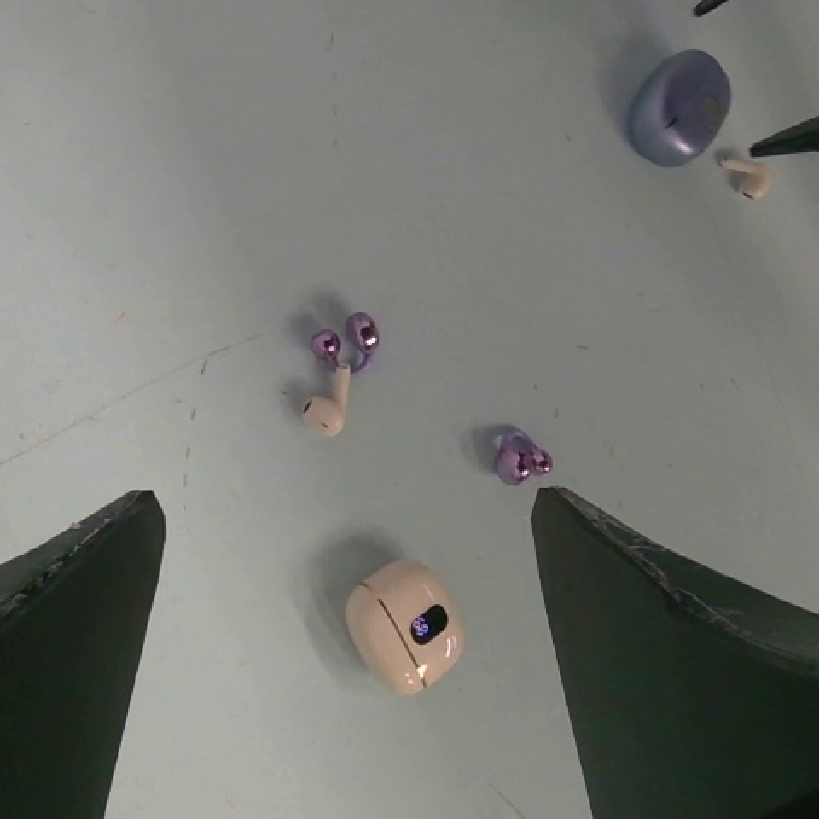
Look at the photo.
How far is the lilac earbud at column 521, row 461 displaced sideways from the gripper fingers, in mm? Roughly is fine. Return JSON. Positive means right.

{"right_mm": 81}

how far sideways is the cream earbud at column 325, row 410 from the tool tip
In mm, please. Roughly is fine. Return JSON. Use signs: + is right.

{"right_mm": -10}

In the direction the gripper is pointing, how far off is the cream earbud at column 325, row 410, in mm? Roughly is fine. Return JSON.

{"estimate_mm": 118}

